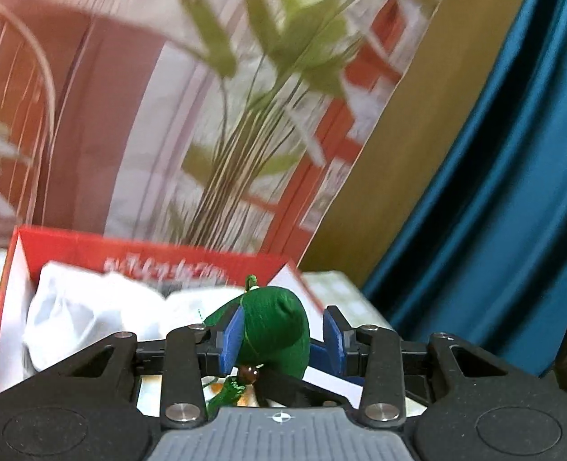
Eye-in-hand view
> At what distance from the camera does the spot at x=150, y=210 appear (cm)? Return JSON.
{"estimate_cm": 54.2}
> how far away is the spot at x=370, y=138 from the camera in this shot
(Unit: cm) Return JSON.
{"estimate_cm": 66.8}
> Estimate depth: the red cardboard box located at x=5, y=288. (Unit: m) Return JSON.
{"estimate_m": 0.175}
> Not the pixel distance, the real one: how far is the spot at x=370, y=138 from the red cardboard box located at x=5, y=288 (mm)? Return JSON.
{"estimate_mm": 662}
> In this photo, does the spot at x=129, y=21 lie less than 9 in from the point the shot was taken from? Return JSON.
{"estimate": false}
